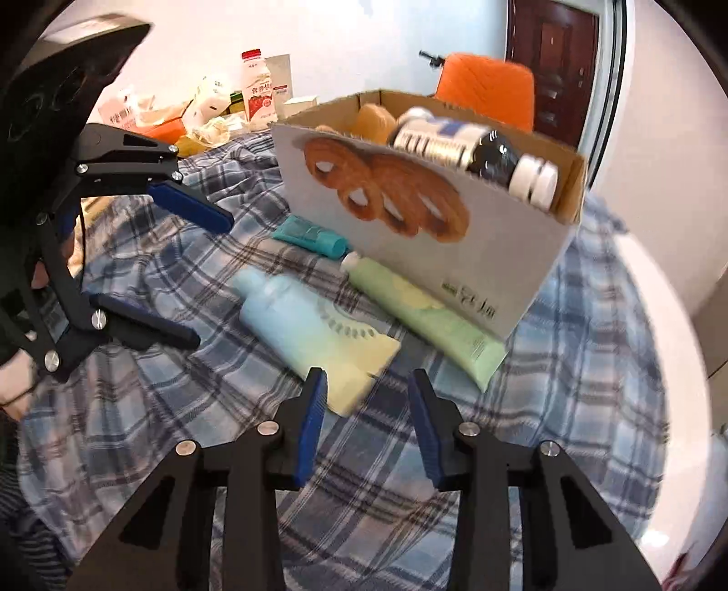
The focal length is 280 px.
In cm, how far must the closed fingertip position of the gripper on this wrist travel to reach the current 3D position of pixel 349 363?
2.0

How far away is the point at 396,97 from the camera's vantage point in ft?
0.716

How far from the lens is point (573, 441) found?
11.2cm

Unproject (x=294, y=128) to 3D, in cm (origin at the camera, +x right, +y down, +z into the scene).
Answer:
(-4.6, -11.7, 15.6)

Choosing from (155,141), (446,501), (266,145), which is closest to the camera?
(446,501)

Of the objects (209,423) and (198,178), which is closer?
(209,423)

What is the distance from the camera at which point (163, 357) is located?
15.5 centimetres

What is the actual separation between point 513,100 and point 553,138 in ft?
10.336

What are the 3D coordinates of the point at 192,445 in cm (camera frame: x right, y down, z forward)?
(-4.9, 4.1, 6.2)

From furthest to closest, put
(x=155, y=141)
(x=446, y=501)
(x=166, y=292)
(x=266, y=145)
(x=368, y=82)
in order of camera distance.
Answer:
1. (x=368, y=82)
2. (x=266, y=145)
3. (x=166, y=292)
4. (x=155, y=141)
5. (x=446, y=501)

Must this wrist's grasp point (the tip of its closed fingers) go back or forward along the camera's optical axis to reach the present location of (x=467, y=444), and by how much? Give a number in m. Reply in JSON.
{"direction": "back", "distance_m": 0.062}

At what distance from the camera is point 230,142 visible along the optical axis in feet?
1.217

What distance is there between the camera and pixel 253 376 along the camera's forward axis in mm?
151

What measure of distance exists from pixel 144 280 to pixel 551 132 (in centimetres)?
427.1

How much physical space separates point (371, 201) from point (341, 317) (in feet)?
0.232

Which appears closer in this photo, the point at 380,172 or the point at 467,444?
the point at 467,444

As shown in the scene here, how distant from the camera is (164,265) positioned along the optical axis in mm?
210

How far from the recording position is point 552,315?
0.550ft

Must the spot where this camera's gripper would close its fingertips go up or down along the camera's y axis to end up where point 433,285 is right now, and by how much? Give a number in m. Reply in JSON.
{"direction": "up", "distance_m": 0.048}

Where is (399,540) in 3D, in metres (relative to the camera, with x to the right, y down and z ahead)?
(0.015, 0.096, 0.083)

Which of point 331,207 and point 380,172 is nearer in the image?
point 380,172

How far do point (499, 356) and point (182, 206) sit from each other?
0.675 ft

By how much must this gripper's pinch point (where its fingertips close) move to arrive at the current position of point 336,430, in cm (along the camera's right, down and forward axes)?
(-1.5, 2.8, 0.2)

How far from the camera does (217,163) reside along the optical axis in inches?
12.32

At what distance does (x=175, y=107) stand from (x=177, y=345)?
0.565m

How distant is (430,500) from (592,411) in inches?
4.56

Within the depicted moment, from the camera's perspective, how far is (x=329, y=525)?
0.330 ft
